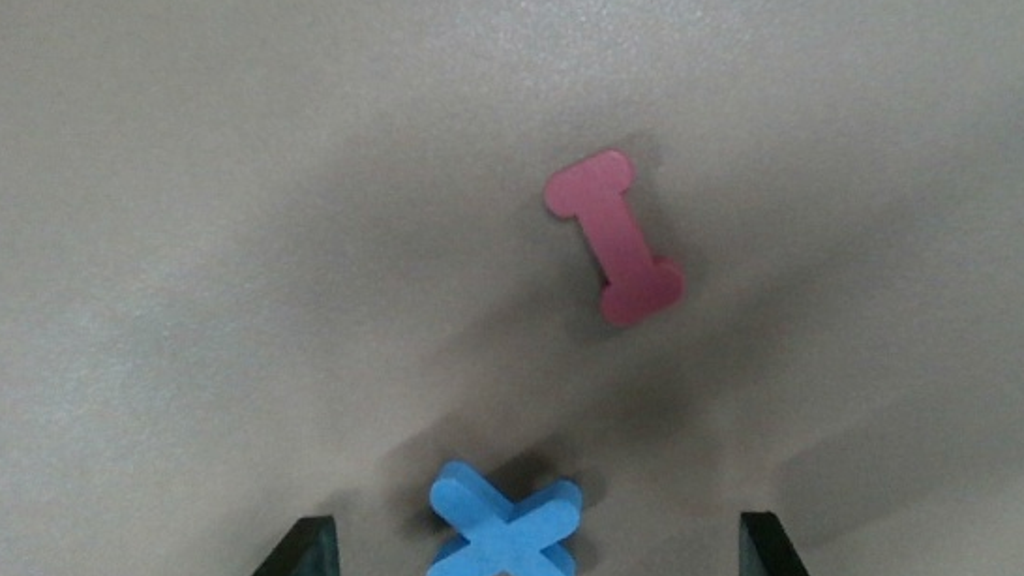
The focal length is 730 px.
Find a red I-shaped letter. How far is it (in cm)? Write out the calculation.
Location: (586, 192)
Edge pixels: (578, 162), (654, 313)
Span in pixels = sqrt((654 - 578)^2 + (313 - 162)^2) = 169 px
Real span: about 3.2 cm
Depth = focal length * real span / span in pixels = 730 * 3.2 / 169 = 13.8 cm
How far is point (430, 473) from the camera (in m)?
0.15
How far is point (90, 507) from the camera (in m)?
0.16
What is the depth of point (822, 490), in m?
0.15
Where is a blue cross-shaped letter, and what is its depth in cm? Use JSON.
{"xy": [505, 535], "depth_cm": 15.2}
